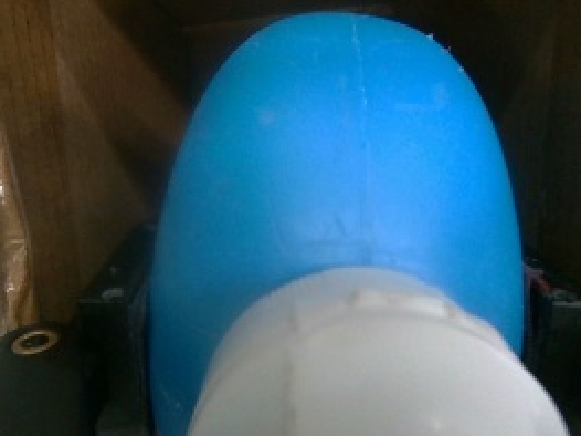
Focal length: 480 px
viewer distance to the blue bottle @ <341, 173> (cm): 7.2
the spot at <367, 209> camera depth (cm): 7.2
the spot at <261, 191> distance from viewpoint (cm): 7.2
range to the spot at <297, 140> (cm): 7.2
